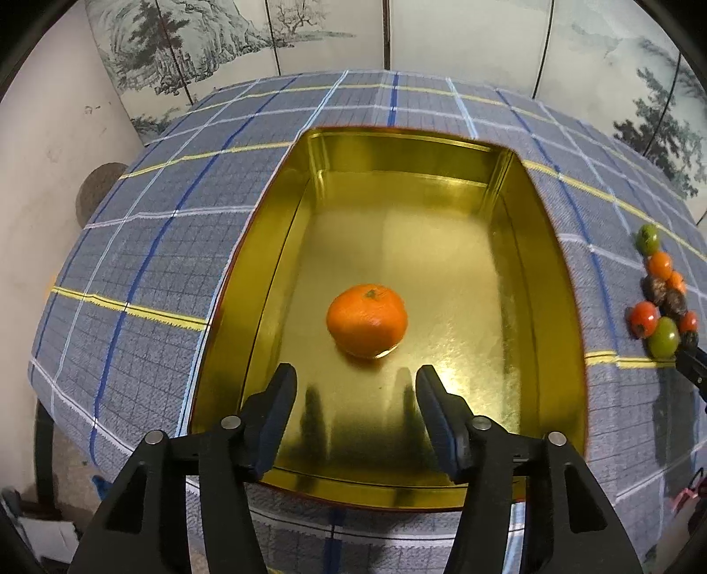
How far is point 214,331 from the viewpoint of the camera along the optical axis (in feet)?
0.366

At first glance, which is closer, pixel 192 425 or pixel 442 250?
pixel 192 425

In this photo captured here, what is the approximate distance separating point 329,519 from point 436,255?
179 mm

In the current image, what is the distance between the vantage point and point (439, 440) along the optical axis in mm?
80

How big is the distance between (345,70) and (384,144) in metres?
0.421

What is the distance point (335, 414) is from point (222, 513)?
9.8 cm

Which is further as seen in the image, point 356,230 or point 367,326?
point 356,230

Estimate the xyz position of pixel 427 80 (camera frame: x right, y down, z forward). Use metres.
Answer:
(0.140, -0.417, 0.380)

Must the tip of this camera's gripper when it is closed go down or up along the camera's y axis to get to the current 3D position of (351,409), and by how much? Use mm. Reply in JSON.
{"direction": "down", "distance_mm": 25}

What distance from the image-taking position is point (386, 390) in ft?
0.466

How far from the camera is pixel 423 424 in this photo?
13.2 cm

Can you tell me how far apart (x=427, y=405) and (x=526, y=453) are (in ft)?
0.147

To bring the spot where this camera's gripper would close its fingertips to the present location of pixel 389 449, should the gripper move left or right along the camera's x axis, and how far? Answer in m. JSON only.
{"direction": "right", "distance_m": 0.019}

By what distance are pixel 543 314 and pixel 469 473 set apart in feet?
0.397

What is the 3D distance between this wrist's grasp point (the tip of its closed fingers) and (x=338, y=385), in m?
0.021

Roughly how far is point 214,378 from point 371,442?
86 millimetres

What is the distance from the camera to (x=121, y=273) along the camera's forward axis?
0.198 metres

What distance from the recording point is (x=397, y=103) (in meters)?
0.314

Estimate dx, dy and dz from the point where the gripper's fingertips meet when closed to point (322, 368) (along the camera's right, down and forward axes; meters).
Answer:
(-0.018, 0.005, 0.019)

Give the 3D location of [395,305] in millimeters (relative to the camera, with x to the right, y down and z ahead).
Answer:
(19, 3, 129)

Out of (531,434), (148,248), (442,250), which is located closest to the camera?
(531,434)

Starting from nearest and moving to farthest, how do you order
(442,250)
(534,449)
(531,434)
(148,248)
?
1. (534,449)
2. (531,434)
3. (442,250)
4. (148,248)

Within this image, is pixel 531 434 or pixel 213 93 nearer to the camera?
pixel 531 434

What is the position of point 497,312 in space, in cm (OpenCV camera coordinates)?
(9.3, 0.9, 15.9)

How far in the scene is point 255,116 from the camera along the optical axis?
0.324 meters

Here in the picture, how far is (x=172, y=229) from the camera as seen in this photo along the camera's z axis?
216 millimetres

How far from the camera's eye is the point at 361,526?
105 mm
